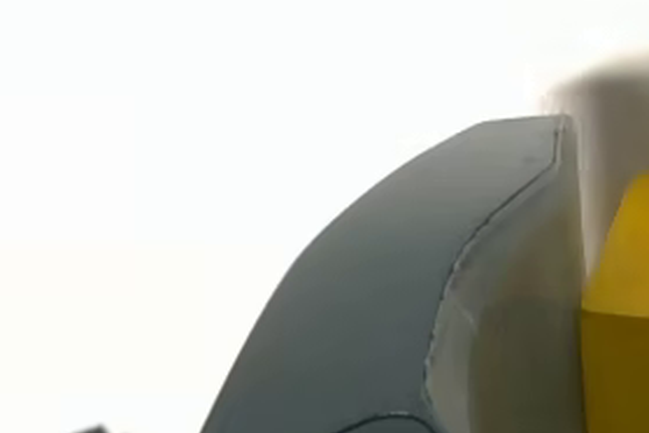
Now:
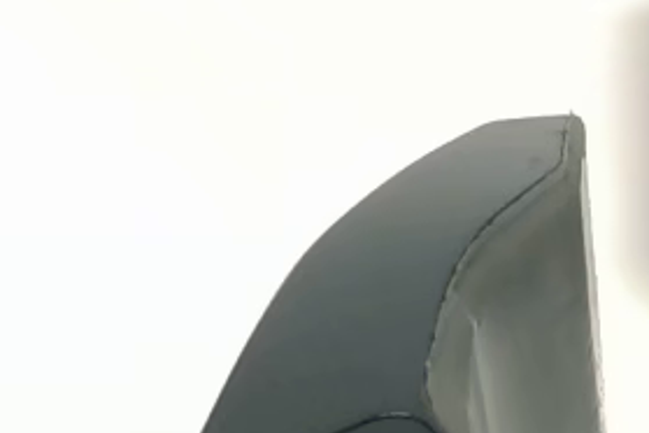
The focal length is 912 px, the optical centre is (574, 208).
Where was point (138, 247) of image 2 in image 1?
out of view
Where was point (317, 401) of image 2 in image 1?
on the gripper
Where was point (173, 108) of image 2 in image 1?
out of view
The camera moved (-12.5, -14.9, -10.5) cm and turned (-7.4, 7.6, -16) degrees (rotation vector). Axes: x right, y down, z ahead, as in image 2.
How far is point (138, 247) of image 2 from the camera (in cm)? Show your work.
In image 1: out of view, so can't triangulate
Depth ≈ 28.8 cm
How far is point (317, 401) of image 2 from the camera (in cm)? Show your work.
In image 1: it moves with the camera, so can't triangulate
Depth ≈ 7.7 cm
